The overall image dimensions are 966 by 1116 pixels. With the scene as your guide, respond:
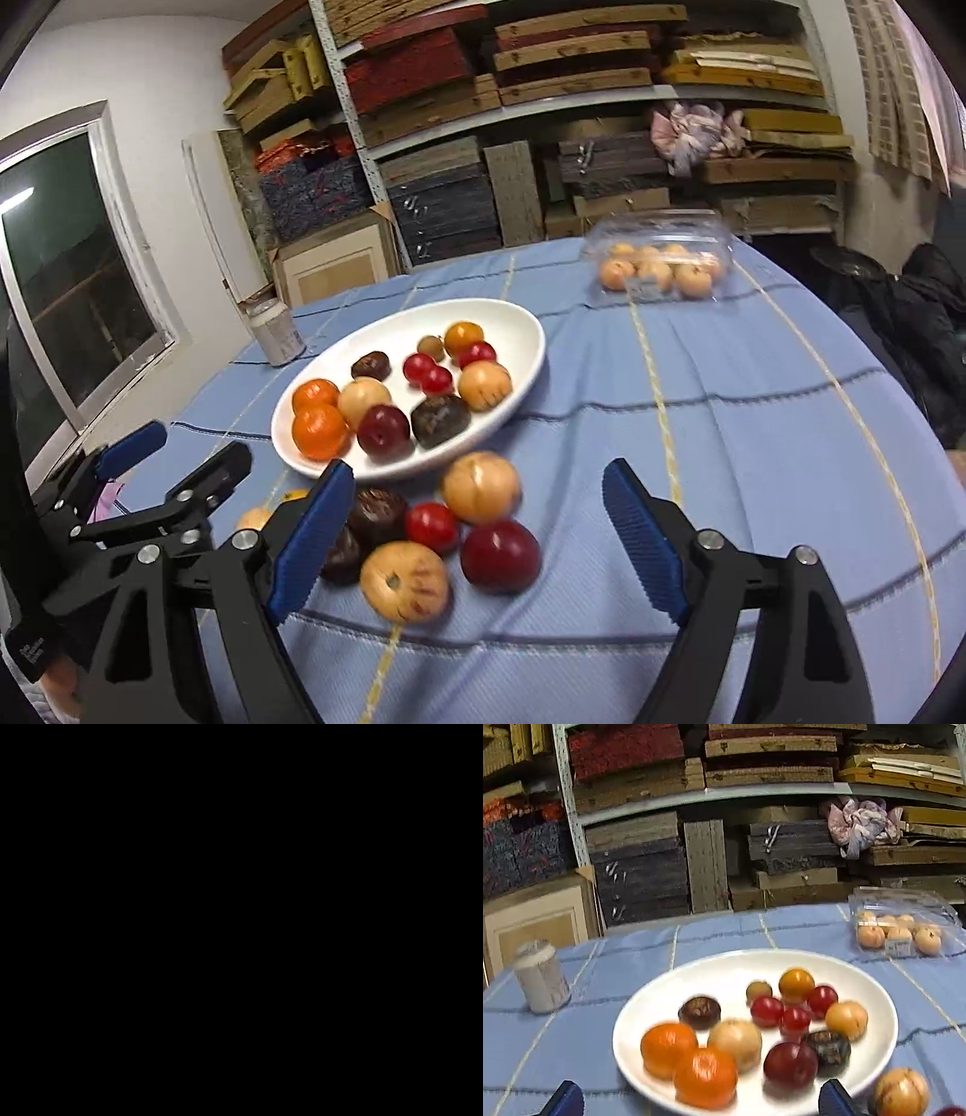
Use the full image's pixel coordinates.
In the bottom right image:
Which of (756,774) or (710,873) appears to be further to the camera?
(710,873)

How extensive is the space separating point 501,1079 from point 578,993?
184 millimetres

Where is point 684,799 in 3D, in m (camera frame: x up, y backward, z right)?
(0.494, -1.253, -0.152)

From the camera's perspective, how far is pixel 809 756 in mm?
1265

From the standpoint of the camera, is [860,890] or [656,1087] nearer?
[656,1087]

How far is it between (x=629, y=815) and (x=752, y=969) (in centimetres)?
112.2

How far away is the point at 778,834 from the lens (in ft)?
4.37

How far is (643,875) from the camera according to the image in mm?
1350

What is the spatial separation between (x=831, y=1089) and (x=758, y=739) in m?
1.35

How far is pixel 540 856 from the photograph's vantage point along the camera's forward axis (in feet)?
4.32

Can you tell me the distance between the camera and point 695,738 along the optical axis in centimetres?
126.0

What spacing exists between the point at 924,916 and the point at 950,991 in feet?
0.45

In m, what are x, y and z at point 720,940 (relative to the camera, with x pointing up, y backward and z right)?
(-0.034, -0.545, -0.007)

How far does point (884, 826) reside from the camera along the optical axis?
4.116ft

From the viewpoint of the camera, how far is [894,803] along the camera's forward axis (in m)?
1.33

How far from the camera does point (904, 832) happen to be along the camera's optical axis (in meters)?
1.25

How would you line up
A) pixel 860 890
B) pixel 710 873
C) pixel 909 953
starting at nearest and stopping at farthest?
1. pixel 909 953
2. pixel 860 890
3. pixel 710 873
